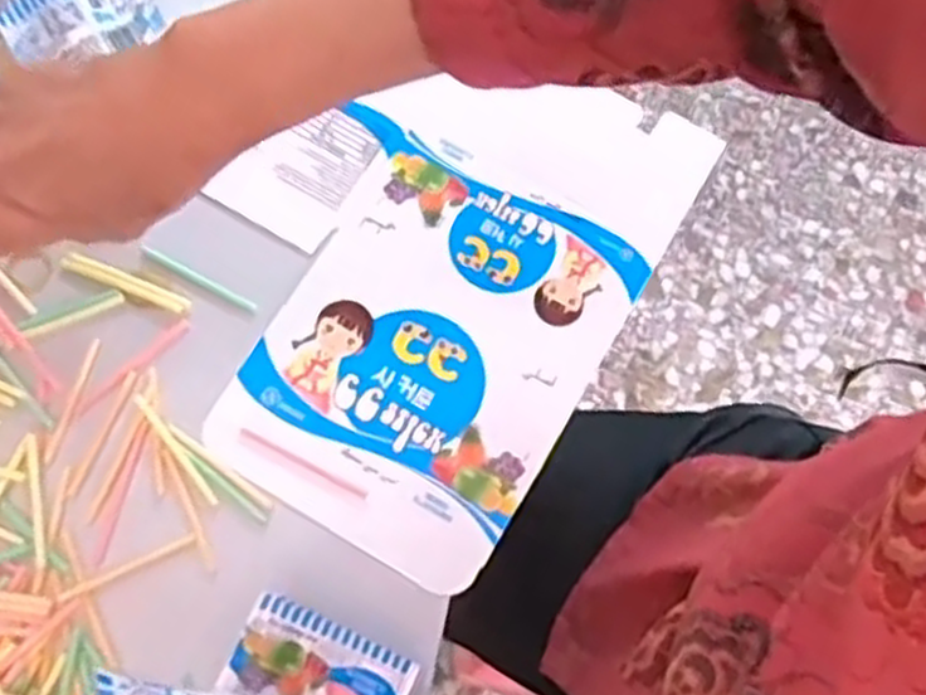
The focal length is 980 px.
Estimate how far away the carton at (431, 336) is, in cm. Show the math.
Edge pixels: (606, 90), (347, 542)
Real span ≈ 24.1 cm
Span in the image = √((606 - 347)² + (542 - 90)²) = 521 px
Depth = focal length × real span / span in the image = 980 × 24.1 / 521 = 45.3 cm
